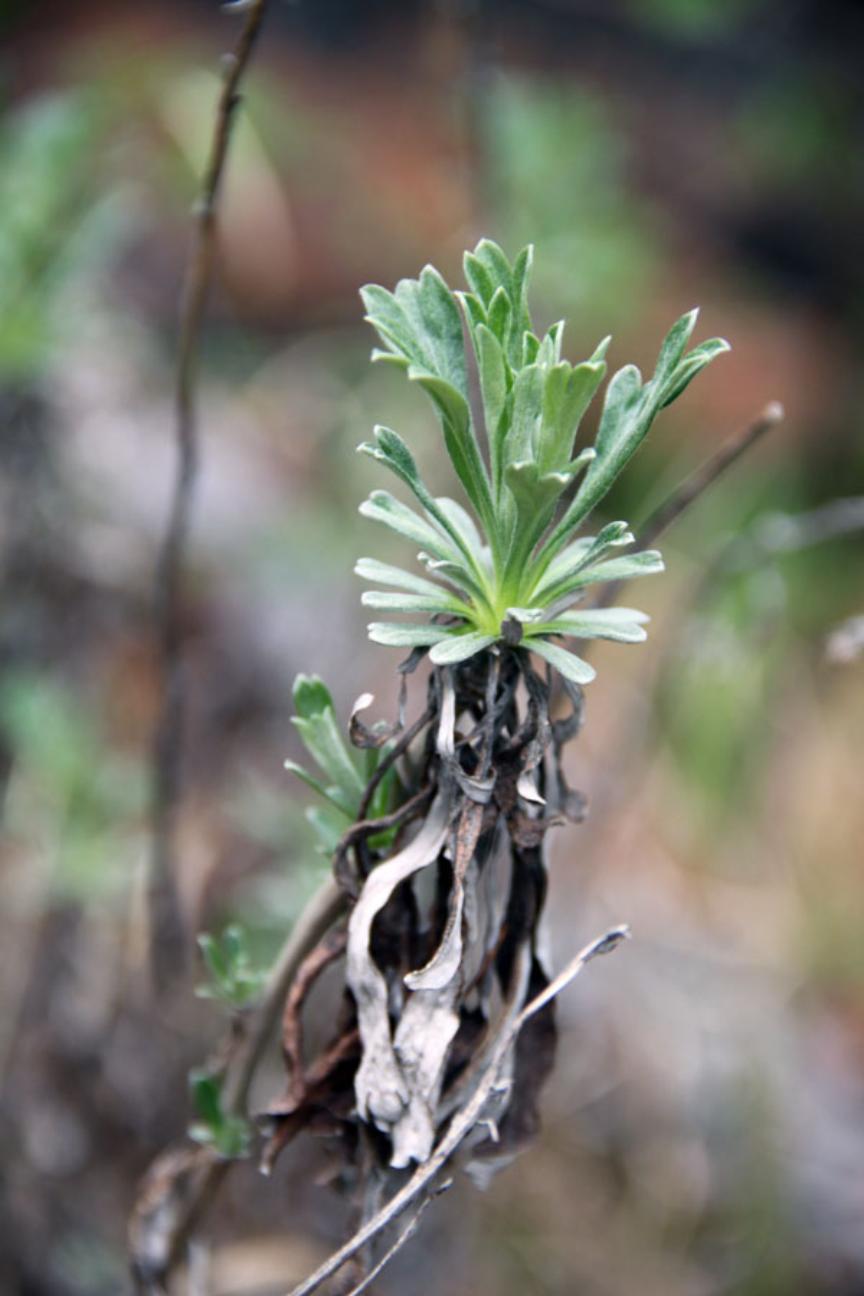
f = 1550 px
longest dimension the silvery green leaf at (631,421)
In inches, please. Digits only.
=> 1.4
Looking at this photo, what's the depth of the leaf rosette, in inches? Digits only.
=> 7.1
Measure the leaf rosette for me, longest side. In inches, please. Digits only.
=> 1.9
